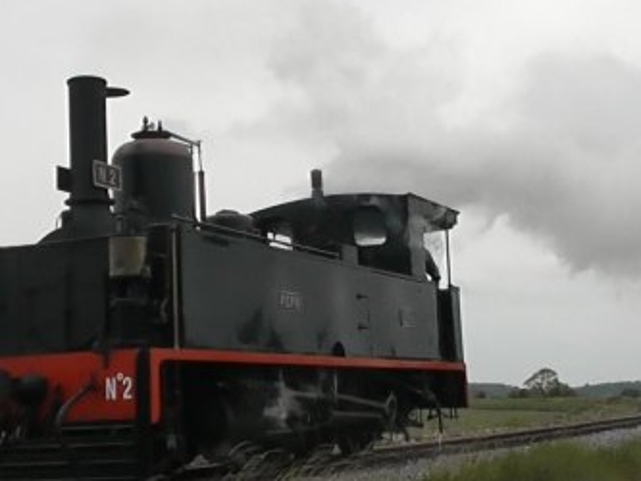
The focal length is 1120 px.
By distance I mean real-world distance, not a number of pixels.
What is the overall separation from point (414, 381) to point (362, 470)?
4362mm

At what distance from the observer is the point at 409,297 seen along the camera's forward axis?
1550 cm

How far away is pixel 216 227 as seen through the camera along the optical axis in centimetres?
1084

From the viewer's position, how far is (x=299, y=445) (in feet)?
40.5

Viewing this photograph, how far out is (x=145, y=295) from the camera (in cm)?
1020

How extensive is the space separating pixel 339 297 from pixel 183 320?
348cm

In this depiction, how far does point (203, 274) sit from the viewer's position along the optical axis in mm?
10566

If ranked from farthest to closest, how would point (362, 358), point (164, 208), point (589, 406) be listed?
point (589, 406)
point (362, 358)
point (164, 208)

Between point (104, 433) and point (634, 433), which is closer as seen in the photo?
point (104, 433)

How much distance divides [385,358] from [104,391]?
5.42m

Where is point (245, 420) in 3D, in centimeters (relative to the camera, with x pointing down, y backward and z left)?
(177, -1093, 74)

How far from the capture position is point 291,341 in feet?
39.9

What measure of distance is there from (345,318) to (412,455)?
230cm

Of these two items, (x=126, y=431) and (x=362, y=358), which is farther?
(x=362, y=358)

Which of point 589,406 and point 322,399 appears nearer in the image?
point 322,399

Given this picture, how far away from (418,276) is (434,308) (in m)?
0.78

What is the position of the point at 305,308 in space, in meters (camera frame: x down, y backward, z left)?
(0.77, -12.49, 0.17)

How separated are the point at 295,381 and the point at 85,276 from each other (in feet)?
9.25

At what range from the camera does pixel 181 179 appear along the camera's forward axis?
11.7 m

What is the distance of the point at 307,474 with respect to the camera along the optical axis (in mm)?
11603

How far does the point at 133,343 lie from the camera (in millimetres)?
10187

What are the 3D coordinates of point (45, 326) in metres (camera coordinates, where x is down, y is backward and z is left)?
(0.84, -10.87, 2.68)

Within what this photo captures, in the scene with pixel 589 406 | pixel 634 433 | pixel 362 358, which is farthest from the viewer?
pixel 589 406
